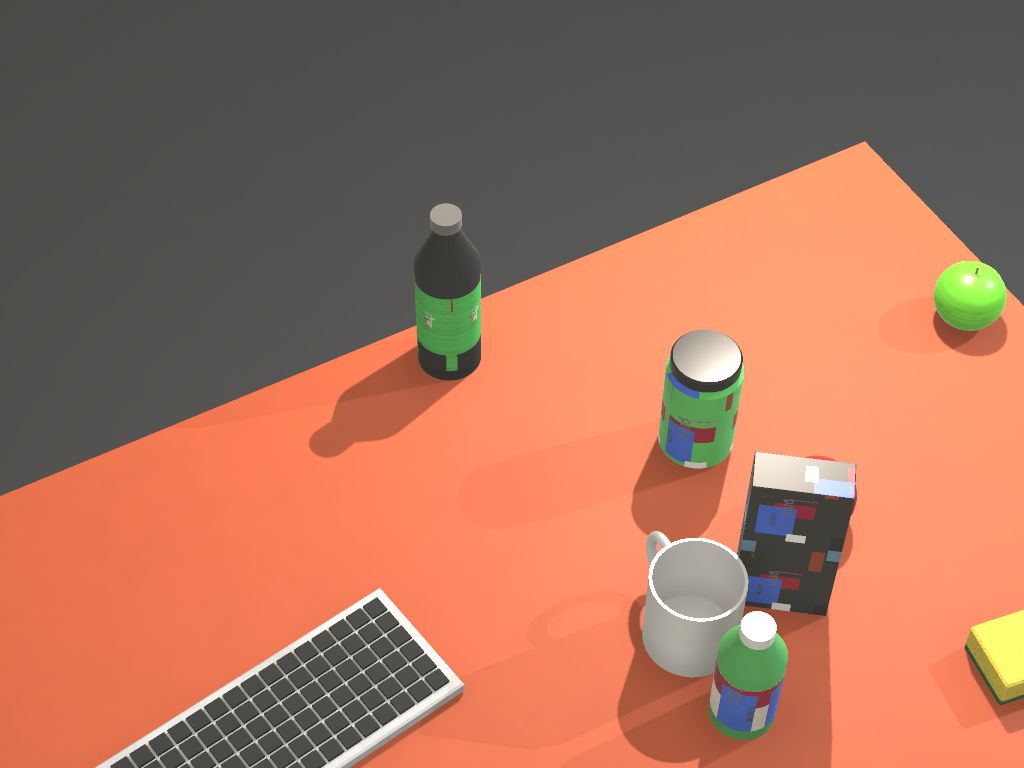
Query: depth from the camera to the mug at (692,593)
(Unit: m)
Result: 1.79 m
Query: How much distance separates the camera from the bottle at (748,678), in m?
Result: 1.63 m
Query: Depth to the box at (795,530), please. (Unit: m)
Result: 1.69 m
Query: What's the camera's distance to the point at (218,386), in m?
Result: 2.82 m
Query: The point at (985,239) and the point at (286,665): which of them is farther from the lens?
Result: the point at (985,239)
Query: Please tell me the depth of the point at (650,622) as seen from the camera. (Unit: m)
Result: 1.72 m
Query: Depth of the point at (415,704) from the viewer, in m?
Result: 1.71 m
